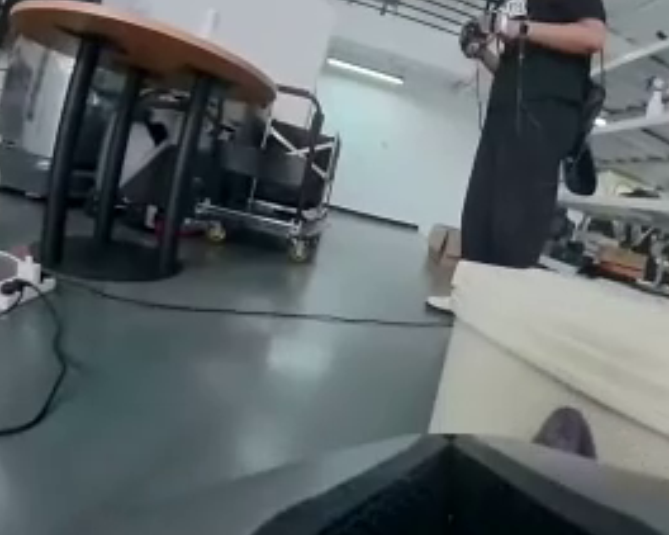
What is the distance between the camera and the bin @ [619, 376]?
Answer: Around 0.5 ft.
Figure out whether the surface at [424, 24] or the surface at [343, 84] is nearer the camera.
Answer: The surface at [424, 24].
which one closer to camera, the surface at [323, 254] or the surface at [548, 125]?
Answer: The surface at [548, 125].
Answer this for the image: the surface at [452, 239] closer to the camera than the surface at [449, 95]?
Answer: Yes.
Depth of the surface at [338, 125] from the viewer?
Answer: Around 18.3 ft.
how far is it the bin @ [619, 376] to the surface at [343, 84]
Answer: Around 19.7 ft.
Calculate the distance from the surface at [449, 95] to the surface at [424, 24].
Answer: Around 4.4 ft.
